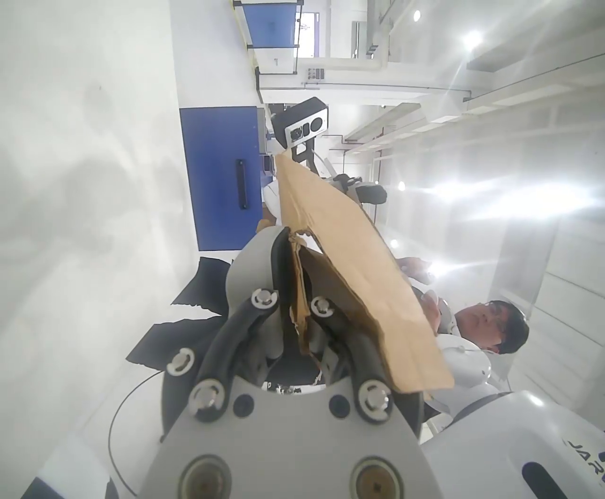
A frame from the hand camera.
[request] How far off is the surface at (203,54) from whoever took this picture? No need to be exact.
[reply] 2357mm
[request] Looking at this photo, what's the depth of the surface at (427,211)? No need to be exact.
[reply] 5440mm
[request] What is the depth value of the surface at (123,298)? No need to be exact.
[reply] 295mm
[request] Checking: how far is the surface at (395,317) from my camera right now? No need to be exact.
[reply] 80mm
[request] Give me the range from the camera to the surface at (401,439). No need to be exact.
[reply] 51mm
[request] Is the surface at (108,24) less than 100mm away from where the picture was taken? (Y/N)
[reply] N
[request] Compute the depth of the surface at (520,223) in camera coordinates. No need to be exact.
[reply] 3768mm
